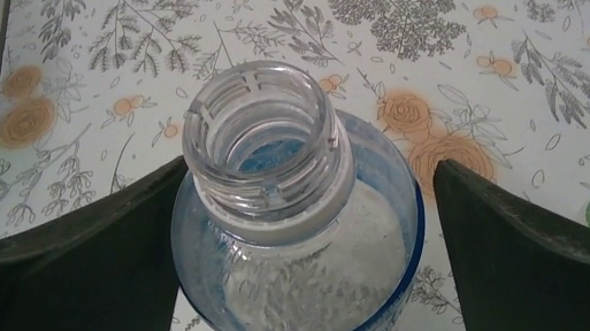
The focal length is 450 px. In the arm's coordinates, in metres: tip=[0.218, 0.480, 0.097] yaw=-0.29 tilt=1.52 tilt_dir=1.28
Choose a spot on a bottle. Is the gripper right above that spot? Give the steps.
Bottle: pixel (298, 222)
Spot straight below the gripper: (340, 259)
Error right in the picture ≈ 0.004 m
Error up in the picture ≈ -0.042 m (as if seen from straight overhead; perspective puts the point's pixel above the landing spot)
Picture right, in the arm's axes = (cos(yaw), sin(yaw)) = (cos(-0.29), sin(-0.29)) = (0.958, -0.286)
Picture up, in the arm's axes = (-sin(yaw), cos(yaw)) = (0.286, 0.958)
Move = error right × picture right + error up × picture up = 0.004 × (0.958, -0.286) + (-0.042) × (0.286, 0.958) = (-0.008, -0.041) m
New position = tip + move = (0.218, 0.480) + (-0.008, -0.041) = (0.210, 0.439) m
Distance to move = √((-0.008)² + (-0.041)²) = 0.042 m
Lined up (within 0.02 m)? 0.042 ≥ 0.02, so no
